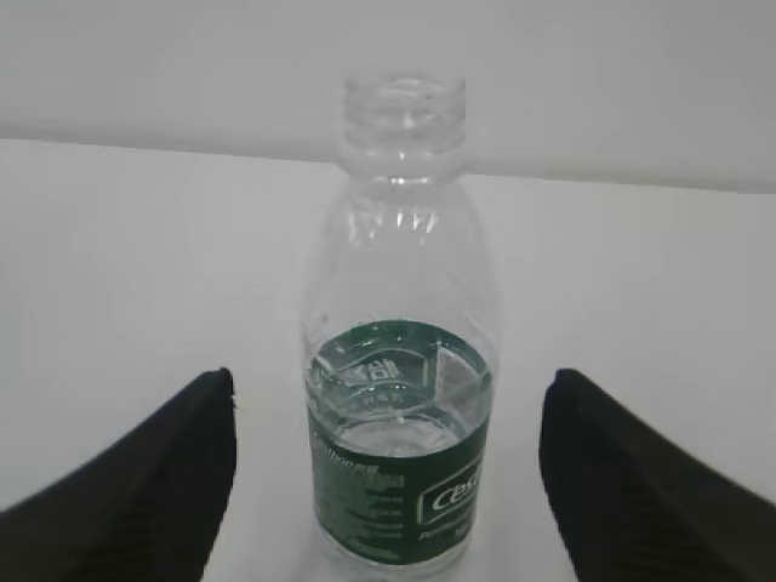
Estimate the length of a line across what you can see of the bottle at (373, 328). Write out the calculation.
Actual size: about 10.8 cm
Opposite edges: (302, 328), (498, 328)
Size in the image = 498 - 302 = 196 px
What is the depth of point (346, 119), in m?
0.48
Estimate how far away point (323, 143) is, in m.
0.50
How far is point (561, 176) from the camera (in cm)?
48.6
